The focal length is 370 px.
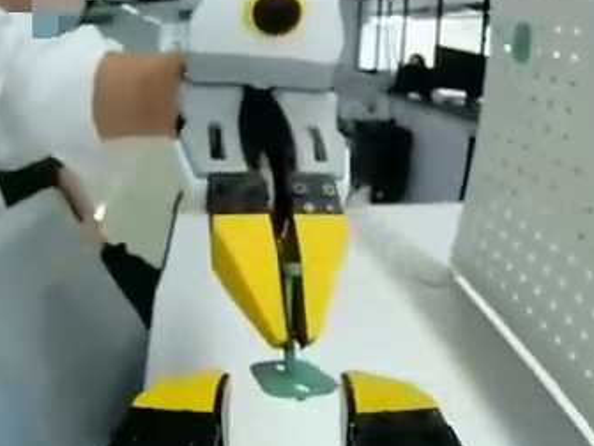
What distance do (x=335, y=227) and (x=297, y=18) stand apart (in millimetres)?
94

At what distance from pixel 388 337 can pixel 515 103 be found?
0.288m

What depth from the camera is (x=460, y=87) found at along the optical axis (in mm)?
2600

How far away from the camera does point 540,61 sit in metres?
0.295

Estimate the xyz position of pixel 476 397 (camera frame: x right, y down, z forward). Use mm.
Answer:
(170, 167, 299)

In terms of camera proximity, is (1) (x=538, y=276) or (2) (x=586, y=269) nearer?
(2) (x=586, y=269)

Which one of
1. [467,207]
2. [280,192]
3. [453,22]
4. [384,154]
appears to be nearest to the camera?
[280,192]

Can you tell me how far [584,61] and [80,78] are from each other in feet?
1.394

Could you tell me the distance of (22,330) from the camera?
0.202 meters

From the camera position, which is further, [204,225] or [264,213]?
[204,225]

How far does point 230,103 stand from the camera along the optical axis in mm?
171

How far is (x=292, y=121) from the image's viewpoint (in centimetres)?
17.4

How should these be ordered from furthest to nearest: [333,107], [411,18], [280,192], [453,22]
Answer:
[411,18] > [453,22] > [333,107] > [280,192]

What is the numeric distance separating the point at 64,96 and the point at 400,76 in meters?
2.805

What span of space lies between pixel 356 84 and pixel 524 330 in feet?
16.133

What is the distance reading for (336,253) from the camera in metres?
0.133

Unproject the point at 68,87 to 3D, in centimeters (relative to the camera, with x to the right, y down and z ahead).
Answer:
(-17.4, -10.0, 23.3)

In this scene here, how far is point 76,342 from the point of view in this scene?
253 millimetres

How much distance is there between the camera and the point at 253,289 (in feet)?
0.391

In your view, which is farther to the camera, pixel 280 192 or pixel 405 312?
pixel 405 312

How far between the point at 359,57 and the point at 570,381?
5.492m

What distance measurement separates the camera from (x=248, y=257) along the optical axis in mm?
124

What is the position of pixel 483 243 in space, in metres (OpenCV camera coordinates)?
(0.228, 0.028, 0.420)
